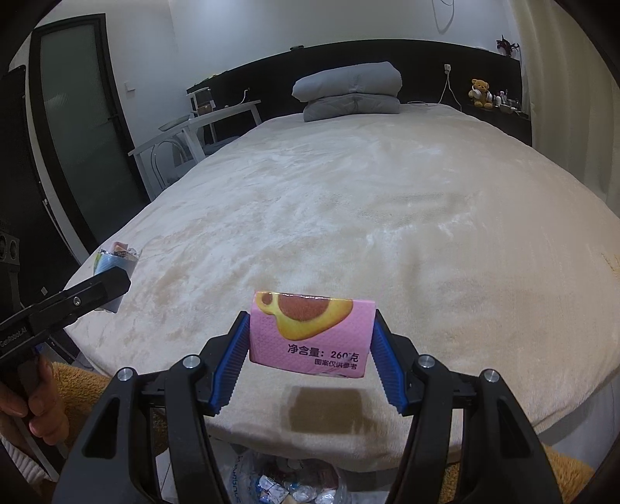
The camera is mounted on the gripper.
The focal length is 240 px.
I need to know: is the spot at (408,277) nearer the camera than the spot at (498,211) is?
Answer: Yes.
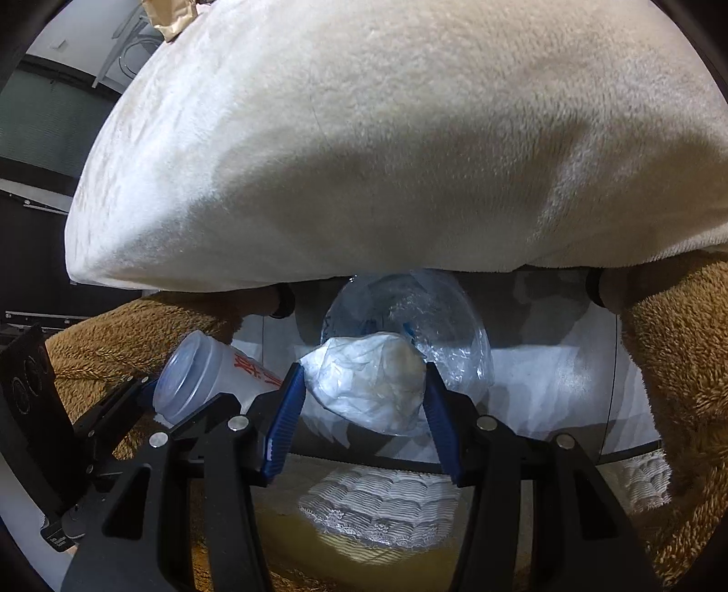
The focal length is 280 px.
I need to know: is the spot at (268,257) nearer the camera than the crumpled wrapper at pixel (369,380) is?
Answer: No.
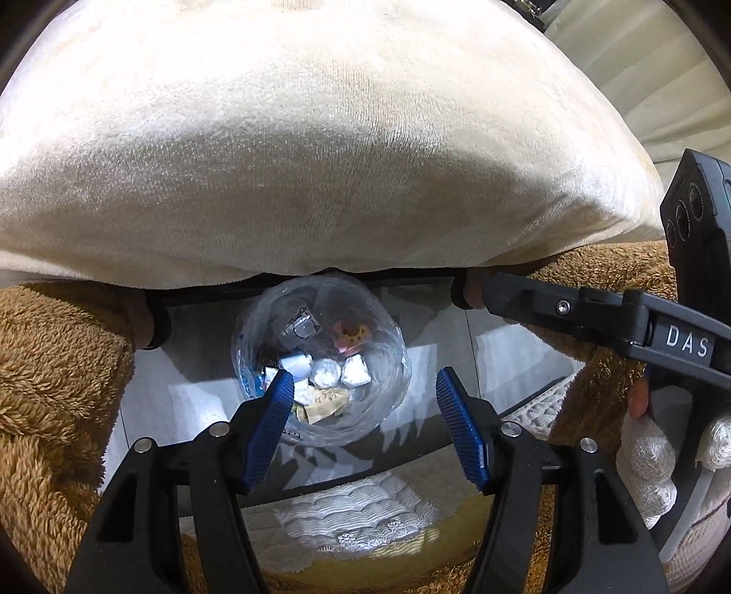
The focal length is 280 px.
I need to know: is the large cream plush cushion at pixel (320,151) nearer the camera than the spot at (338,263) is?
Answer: Yes.
